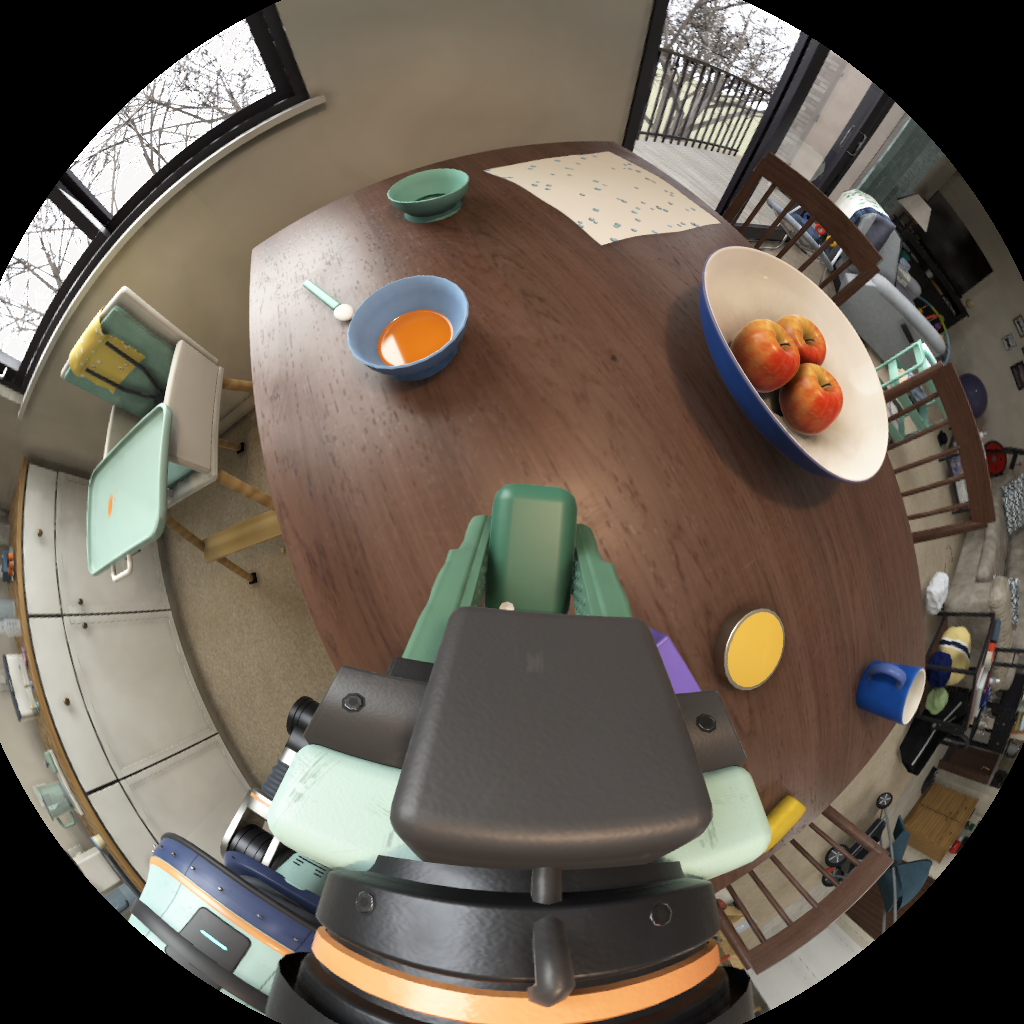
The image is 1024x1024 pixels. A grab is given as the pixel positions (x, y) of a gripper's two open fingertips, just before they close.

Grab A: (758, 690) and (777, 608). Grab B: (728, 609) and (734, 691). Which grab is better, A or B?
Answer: B

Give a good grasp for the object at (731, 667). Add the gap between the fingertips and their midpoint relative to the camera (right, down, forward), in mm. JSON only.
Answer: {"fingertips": [[730, 688], [749, 602]], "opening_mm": 90, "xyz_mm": [227, 133, 263]}

